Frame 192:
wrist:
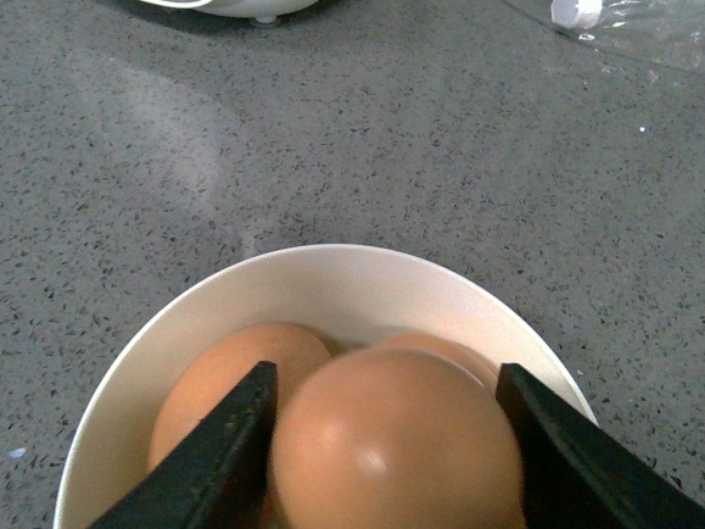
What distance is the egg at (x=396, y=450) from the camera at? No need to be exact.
The depth is 3 in.
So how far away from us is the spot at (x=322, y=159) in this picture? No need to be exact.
I'd estimate 9 in.
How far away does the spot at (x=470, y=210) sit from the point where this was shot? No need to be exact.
About 9 in.
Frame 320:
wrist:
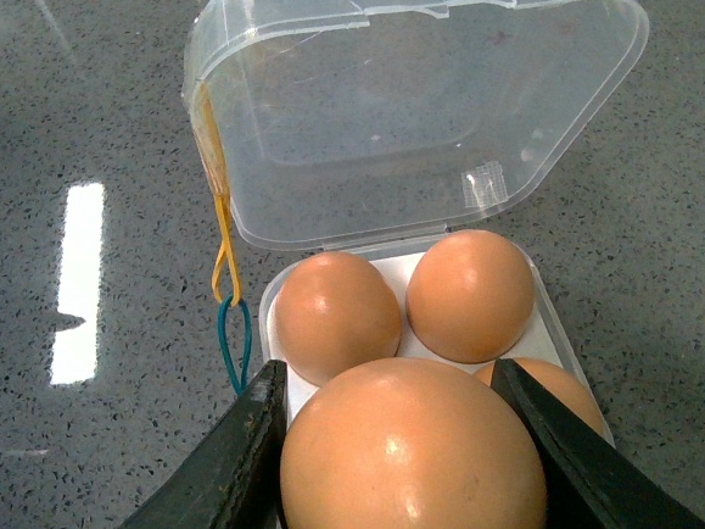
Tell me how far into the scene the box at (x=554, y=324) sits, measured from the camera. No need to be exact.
6 in from the camera.
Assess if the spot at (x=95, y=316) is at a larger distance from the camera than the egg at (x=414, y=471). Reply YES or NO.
YES
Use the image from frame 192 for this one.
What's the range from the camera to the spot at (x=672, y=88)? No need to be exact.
Around 12 in.
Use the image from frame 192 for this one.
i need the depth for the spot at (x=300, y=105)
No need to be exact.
Somewhere near 10 in.
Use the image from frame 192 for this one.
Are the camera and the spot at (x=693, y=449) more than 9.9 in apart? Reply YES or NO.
NO
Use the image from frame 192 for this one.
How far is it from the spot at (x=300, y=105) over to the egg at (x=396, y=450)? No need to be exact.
Somewhere around 8 in.
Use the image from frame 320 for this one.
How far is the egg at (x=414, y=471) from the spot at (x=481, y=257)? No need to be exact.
My estimate is 4 in.
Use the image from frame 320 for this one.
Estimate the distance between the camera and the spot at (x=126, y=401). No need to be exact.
Approximately 7 in.
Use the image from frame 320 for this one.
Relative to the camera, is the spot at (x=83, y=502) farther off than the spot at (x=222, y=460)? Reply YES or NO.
YES
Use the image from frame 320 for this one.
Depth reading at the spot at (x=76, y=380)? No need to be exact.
Depth: 7 in.
